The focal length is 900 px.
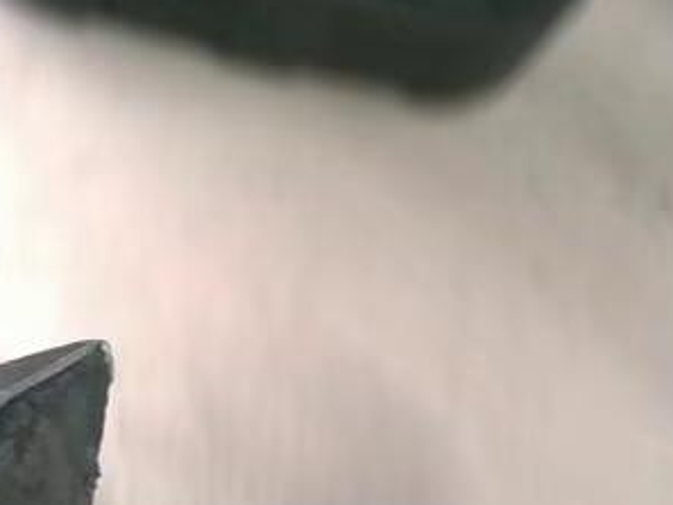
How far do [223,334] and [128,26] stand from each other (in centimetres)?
6.6

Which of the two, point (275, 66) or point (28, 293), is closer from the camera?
point (28, 293)

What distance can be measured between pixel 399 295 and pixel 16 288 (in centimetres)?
6.5

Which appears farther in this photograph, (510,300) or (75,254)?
(510,300)

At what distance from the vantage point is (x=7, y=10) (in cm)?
16.3

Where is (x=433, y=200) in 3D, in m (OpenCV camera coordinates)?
(0.019, -0.010, 0.179)

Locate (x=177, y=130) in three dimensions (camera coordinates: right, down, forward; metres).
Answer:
(-0.028, -0.022, 0.162)

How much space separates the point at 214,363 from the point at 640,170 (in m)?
0.122

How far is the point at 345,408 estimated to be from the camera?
0.143 m

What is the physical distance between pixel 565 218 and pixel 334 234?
0.185 feet

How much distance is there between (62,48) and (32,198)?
1.37 inches

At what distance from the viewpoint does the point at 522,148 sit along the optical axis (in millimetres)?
200

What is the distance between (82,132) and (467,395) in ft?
0.260

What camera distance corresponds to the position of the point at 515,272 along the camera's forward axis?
6.91 inches

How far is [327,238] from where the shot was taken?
162 mm

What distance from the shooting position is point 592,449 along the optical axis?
0.509 ft

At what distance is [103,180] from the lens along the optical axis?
150 millimetres

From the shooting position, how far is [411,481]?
0.455 ft

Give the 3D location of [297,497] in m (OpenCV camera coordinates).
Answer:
(-0.006, 0.036, 0.130)

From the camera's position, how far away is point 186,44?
6.96 inches
